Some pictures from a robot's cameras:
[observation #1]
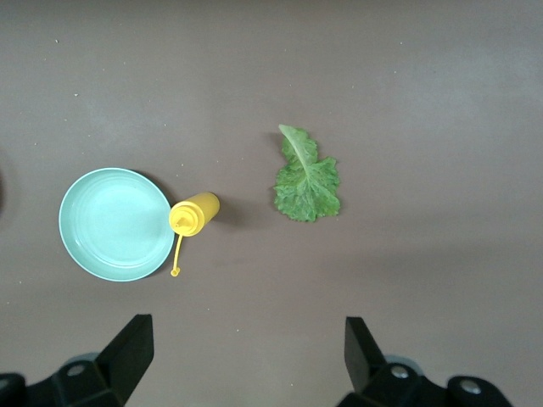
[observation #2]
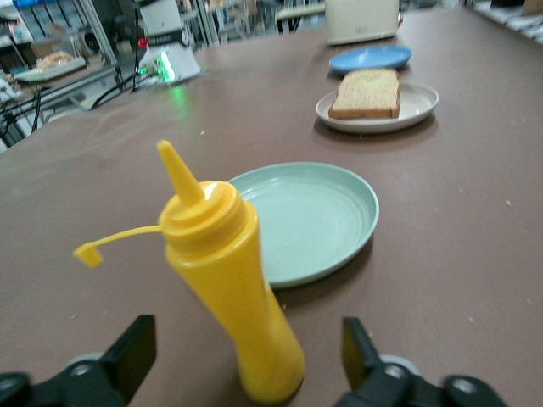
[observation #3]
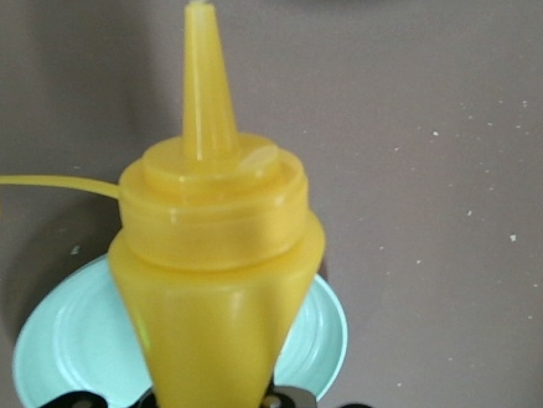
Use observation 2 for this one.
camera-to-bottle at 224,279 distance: 15 cm
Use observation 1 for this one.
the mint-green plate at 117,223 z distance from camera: 57 cm
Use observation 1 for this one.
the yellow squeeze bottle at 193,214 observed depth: 42 cm
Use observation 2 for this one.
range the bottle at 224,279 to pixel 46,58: 221 cm
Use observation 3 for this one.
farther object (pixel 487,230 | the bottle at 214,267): pixel 487,230
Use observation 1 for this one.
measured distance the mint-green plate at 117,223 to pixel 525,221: 72 cm
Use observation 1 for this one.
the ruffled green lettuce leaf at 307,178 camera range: 54 cm
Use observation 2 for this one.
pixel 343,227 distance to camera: 33 cm
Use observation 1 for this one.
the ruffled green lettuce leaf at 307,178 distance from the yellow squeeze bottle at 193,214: 21 cm
